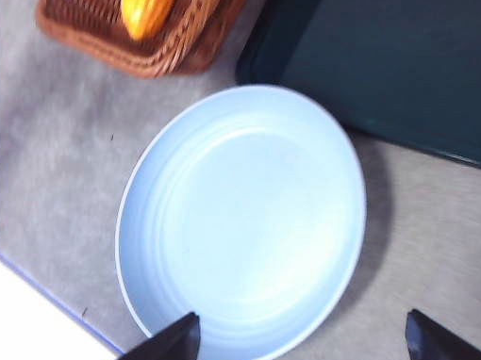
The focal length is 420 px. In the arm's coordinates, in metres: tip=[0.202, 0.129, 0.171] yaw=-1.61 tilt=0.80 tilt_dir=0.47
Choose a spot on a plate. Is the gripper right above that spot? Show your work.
Plate: pixel (240, 224)
Spot straight below the gripper: (413, 341)
Offset right in the picture ≈ -0.119 m
Offset up in the picture ≈ 0.083 m
Picture right, in the arm's axes = (cos(yaw), sin(yaw)) = (cos(-1.61), sin(-1.61)) = (-0.039, -0.999)
Picture up, in the arm's axes = (-sin(yaw), cos(yaw)) = (0.999, -0.039)
Move = offset right * picture right + offset up * picture up = -0.119 * (-0.039, -0.999) + 0.083 * (0.999, -0.039) = (0.088, 0.116) m
Target = tip + move = (0.202, 0.129) + (0.088, 0.116) = (0.290, 0.245) m
Distance to move = sqrt(0.088^2 + 0.116^2) = 0.146 m
Lined up (within 0.02 m)? 0.146 >= 0.02, so no
